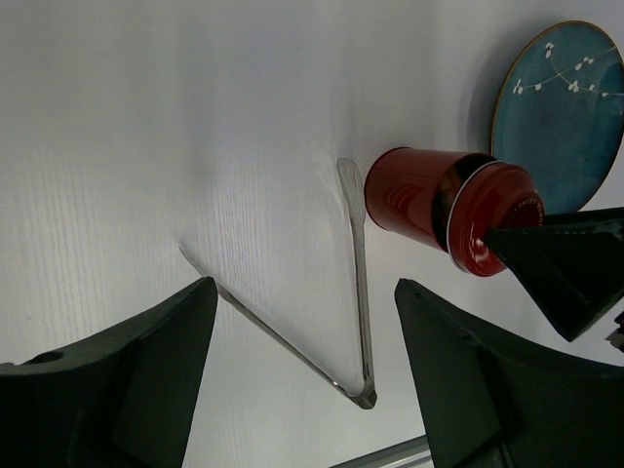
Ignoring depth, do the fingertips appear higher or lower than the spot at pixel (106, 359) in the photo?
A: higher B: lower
A
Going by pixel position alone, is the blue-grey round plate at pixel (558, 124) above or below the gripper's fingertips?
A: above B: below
A
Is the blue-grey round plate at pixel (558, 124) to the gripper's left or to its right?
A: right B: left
A
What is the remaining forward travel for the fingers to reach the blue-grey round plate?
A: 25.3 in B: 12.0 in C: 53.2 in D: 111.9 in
B
